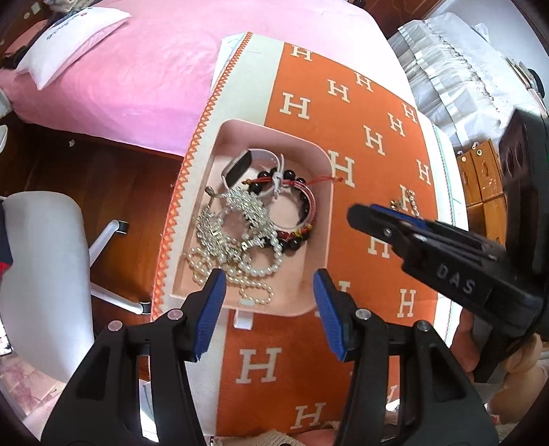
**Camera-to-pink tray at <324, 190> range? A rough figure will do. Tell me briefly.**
Depth: 9 inches.

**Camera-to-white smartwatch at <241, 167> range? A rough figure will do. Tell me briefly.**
Depth: 9 inches.

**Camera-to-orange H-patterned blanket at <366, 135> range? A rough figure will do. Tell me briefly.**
Depth: 12 inches.

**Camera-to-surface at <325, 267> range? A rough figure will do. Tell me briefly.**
Depth: 8 inches.

